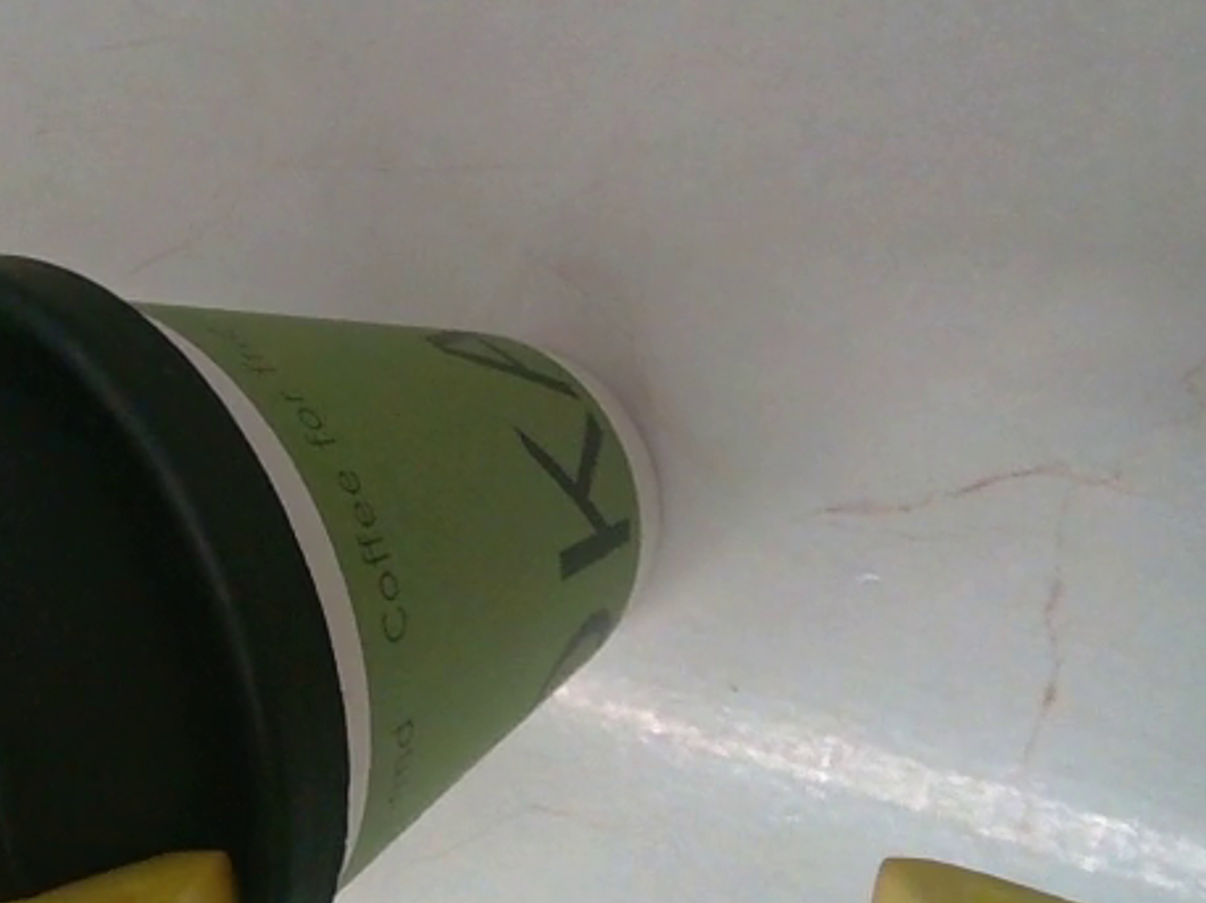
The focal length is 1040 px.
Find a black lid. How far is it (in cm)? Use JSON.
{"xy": [11, 604], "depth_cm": 7.8}
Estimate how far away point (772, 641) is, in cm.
18.0
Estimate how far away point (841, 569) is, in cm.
17.2
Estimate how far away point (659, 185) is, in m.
0.174
